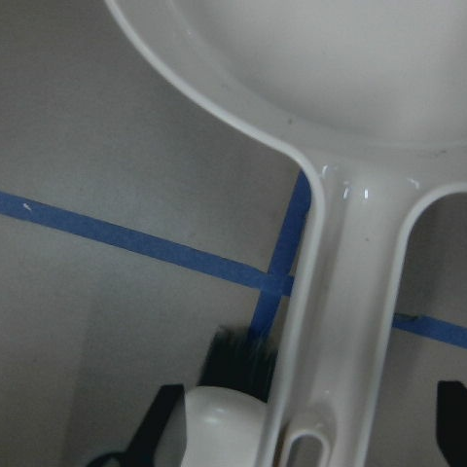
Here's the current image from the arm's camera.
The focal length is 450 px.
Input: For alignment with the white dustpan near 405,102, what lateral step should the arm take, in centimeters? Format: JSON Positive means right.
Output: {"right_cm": 4.2}
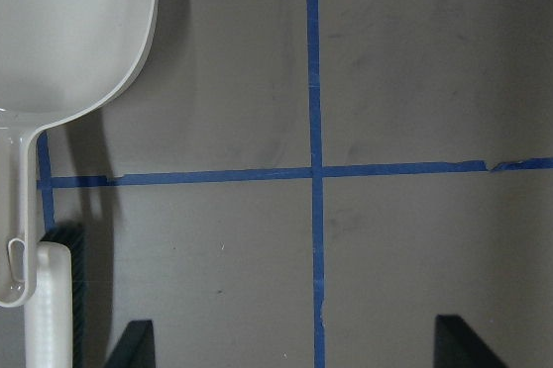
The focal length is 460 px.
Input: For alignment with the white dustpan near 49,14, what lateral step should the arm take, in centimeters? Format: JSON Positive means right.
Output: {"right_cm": -19.5}
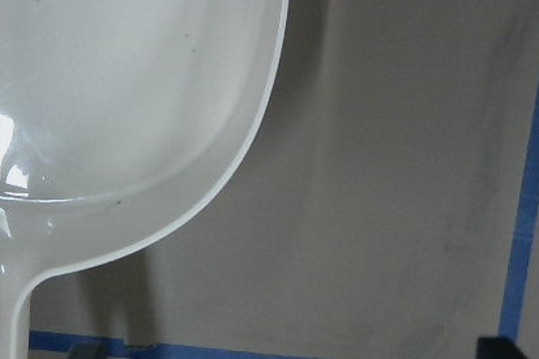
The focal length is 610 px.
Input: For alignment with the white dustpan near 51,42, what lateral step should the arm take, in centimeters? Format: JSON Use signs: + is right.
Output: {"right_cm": -10.2}
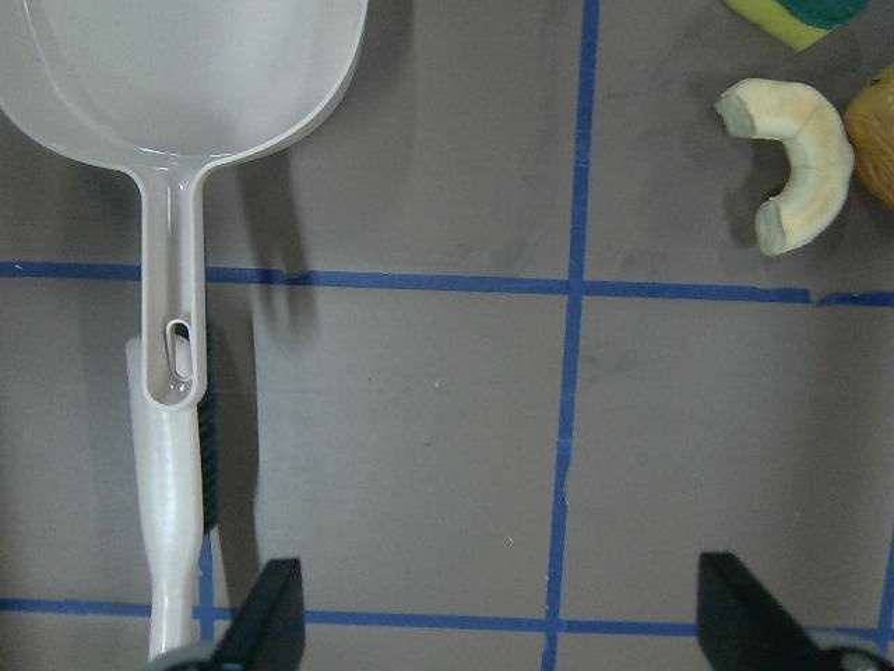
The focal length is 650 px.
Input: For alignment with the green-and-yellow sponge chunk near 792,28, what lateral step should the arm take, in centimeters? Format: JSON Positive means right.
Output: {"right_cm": 18.9}
